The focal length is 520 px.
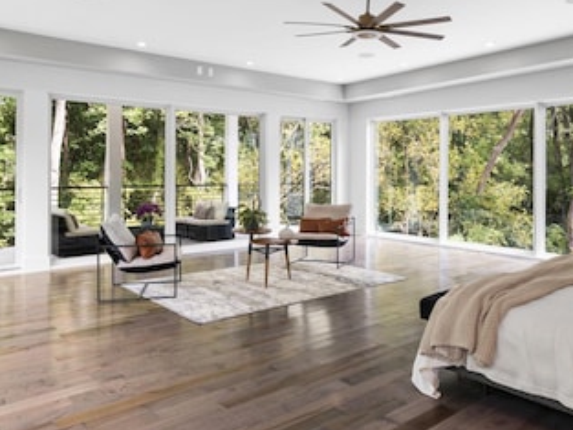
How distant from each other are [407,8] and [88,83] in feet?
14.5

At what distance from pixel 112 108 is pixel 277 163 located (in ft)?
9.72

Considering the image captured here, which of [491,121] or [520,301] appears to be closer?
[520,301]

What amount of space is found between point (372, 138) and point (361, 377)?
287 inches

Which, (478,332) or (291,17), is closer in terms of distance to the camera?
(478,332)

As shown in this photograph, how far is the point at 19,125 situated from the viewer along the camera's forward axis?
261 inches

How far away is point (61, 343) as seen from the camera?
13.0ft

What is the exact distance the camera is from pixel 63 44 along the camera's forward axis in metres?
6.56

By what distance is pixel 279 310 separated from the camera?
471 centimetres

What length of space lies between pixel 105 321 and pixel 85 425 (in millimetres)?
1830

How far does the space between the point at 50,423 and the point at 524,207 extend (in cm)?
671

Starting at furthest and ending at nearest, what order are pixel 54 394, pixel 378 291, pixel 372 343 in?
pixel 378 291
pixel 372 343
pixel 54 394

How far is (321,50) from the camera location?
686 cm

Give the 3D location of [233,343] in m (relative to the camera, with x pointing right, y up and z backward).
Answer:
(-0.37, -0.91, -3.86)

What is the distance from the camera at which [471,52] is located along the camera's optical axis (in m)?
6.88

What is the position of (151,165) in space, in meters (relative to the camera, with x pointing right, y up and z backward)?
(-1.98, 0.76, -7.78)

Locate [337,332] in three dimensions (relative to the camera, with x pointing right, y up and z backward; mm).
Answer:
(411, -893, -4054)

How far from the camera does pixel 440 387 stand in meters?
3.05

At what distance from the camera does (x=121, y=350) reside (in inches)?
148

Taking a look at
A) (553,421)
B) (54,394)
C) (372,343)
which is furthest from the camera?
(372,343)

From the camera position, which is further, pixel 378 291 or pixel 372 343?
pixel 378 291

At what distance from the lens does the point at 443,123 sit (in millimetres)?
8508

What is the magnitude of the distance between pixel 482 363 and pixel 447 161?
20.6ft
